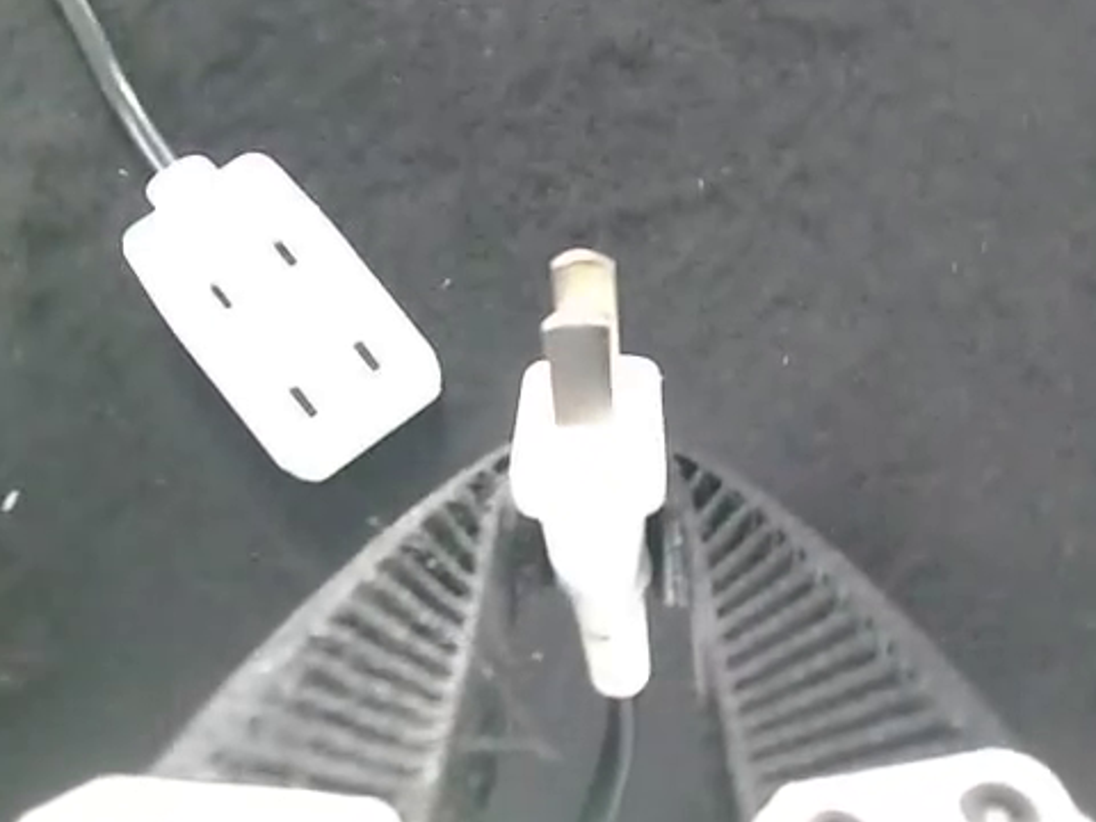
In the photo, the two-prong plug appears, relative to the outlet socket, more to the right.
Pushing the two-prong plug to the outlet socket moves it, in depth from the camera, farther
